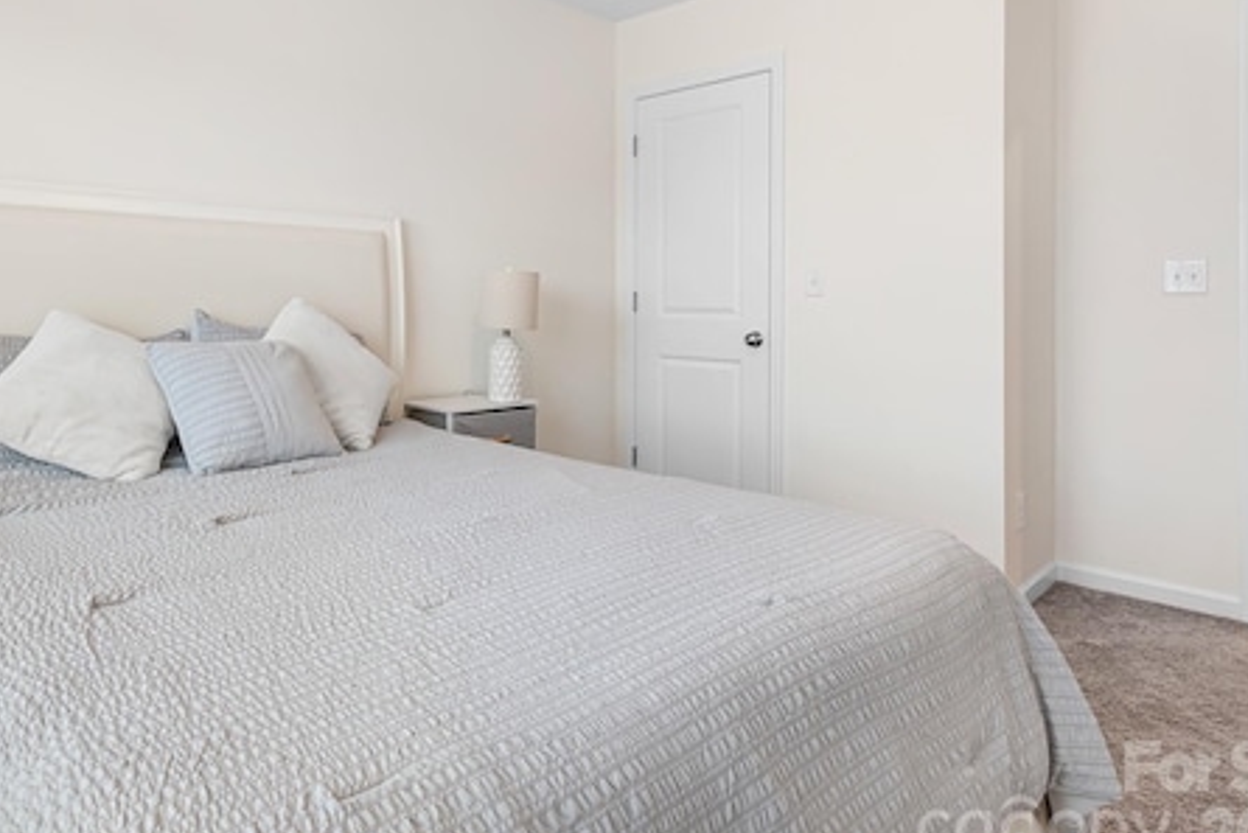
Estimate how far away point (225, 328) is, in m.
2.539
